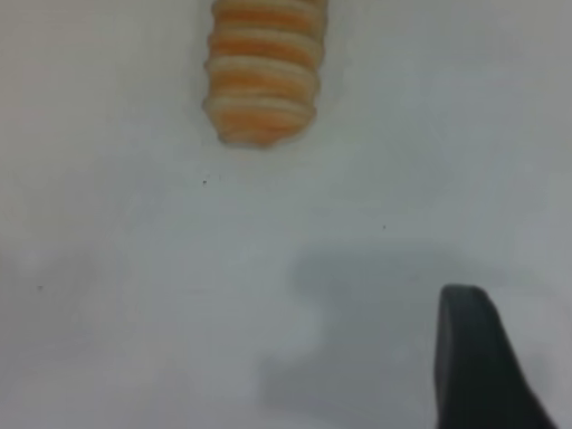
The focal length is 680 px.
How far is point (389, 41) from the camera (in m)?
0.407
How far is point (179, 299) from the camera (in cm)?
37.5
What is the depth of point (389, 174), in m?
0.394
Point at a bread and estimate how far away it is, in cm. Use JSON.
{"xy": [268, 17], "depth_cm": 36.2}
